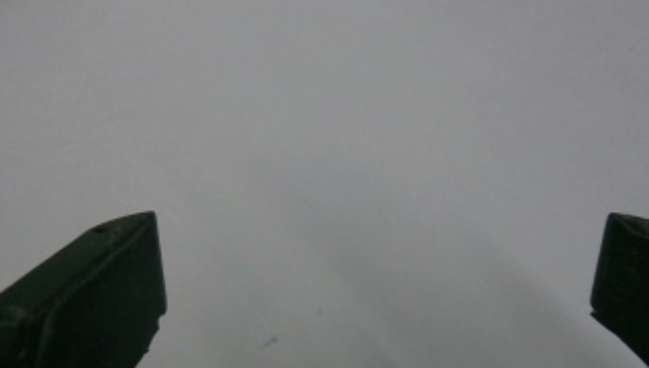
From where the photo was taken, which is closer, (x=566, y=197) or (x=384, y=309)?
(x=384, y=309)

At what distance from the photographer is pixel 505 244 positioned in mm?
166

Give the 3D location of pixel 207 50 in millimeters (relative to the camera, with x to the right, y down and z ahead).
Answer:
(-60, -69, 233)

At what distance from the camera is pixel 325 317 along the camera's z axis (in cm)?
14.7

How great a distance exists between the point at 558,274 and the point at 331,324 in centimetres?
8.6

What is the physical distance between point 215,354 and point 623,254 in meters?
0.116

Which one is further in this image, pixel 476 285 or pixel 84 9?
pixel 84 9

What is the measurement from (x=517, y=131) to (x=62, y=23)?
241mm

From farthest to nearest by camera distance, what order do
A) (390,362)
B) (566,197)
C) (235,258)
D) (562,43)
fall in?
(562,43) → (566,197) → (235,258) → (390,362)

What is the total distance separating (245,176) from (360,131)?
2.17 inches

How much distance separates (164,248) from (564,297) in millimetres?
145

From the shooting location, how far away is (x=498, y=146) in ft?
0.647

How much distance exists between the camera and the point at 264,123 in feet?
0.662

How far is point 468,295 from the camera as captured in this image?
0.153 meters

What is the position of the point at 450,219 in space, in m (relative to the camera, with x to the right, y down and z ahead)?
(0.049, 0.014, 0.173)

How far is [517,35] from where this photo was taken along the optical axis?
0.249 meters

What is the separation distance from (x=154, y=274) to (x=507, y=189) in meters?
0.147

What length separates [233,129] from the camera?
199 mm

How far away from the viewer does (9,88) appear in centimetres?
21.1

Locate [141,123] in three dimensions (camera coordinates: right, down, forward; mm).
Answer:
(-81, -27, 200)

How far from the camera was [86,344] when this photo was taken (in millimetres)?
63

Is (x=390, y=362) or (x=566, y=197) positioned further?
(x=566, y=197)

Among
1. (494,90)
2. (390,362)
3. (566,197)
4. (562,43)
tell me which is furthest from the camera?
(562,43)
